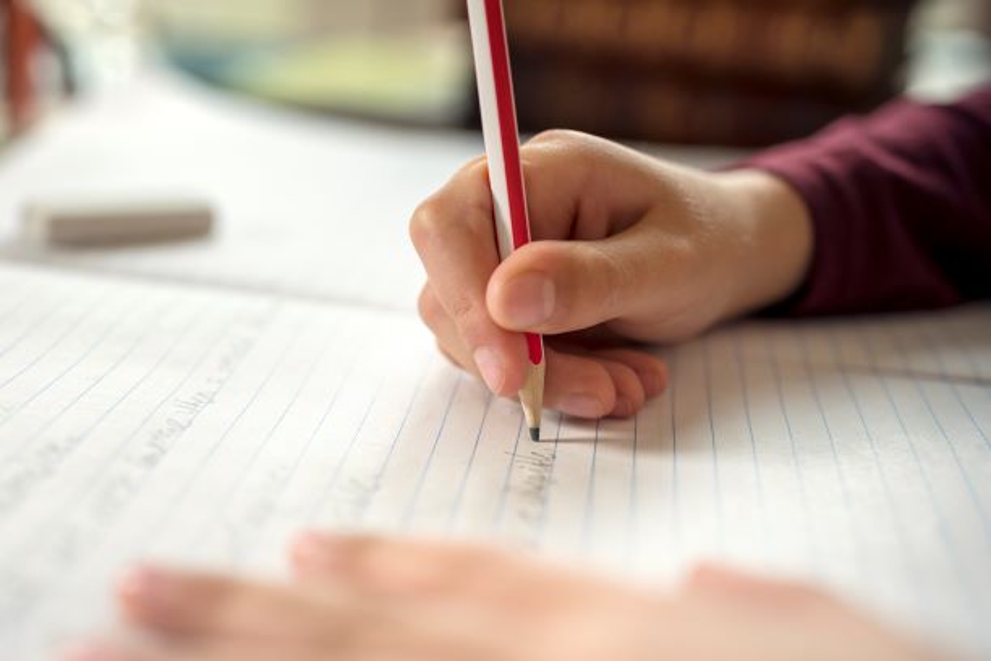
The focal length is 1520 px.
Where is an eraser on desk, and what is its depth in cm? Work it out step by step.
Position in the image: (117, 221)
Opposite edges: (23, 224), (212, 217)
Size in the image = √((212 - 23)² + (224 - 217)²) = 189 px
True size ≈ 5.2 cm
Depth = focal length × true size / size in the image = 1520 × 5.2 / 189 = 41.8 cm
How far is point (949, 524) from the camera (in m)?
0.28
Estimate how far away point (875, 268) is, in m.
0.39
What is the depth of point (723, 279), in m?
0.36
